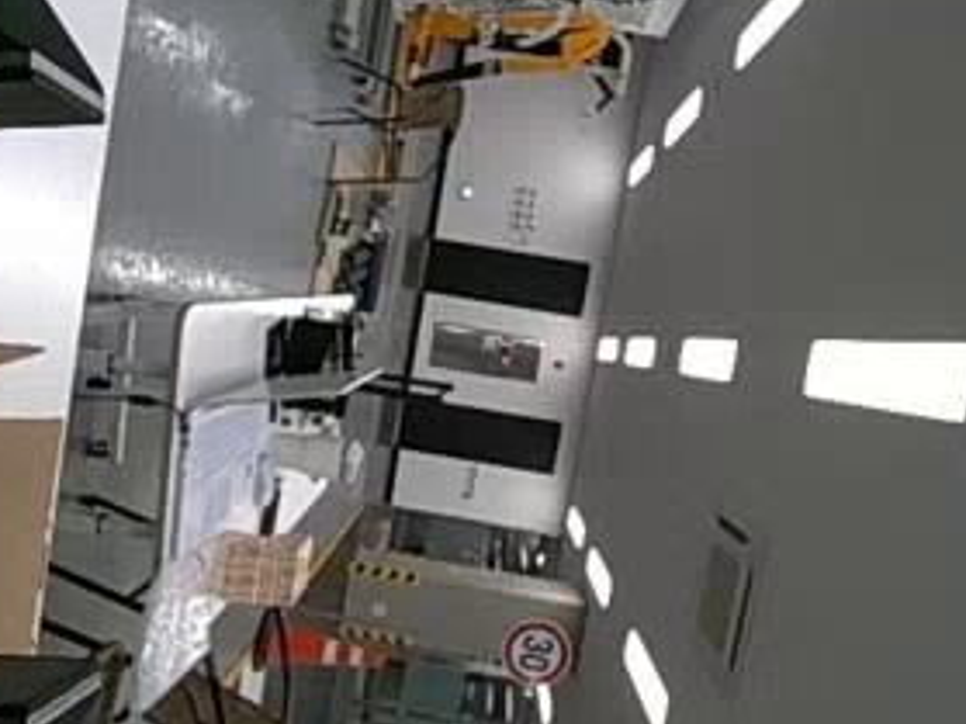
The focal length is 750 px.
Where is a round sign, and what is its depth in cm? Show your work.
Location: (538, 646)
Opposite edges: (536, 621), (536, 684)
Apparent size = 684 - 621 = 63 px
Physical size ≈ 40.5 cm
Distance = focal length * physical size / apparent size = 750 * 40.5 / 63 = 482.1 cm
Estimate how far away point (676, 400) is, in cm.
609.0
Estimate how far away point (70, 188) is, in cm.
54.5
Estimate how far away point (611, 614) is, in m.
7.006
